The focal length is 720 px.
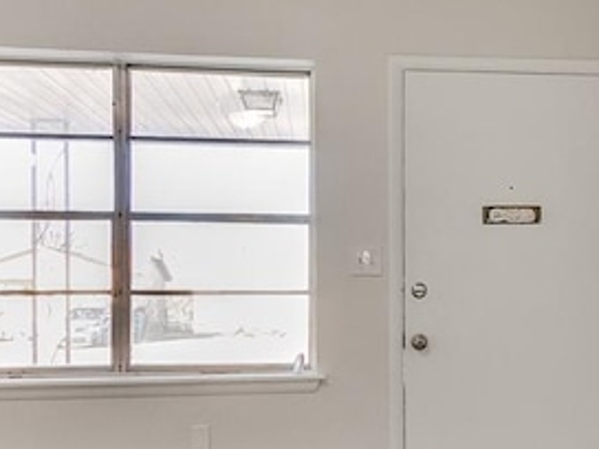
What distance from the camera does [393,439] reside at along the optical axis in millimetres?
2896

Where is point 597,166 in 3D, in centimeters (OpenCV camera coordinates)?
(127, -25, 296)

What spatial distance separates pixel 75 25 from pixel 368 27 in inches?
45.3

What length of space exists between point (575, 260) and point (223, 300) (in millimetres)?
1499

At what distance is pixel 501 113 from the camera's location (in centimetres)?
300

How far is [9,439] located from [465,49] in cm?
242

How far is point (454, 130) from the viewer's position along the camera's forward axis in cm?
301

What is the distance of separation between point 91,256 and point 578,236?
2.02 metres

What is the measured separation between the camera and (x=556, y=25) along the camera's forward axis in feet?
9.98

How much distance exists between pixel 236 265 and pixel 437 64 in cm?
118

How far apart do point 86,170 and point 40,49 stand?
483 mm

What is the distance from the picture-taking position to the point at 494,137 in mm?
2994

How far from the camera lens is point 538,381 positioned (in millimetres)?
2875

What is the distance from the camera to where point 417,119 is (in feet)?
9.91

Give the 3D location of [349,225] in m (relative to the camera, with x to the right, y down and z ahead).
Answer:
(0.21, 0.01, 2.99)

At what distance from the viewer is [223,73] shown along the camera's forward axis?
10.5 feet

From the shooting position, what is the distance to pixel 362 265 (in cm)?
297

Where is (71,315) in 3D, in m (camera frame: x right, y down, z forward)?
(-0.91, 0.39, 3.10)
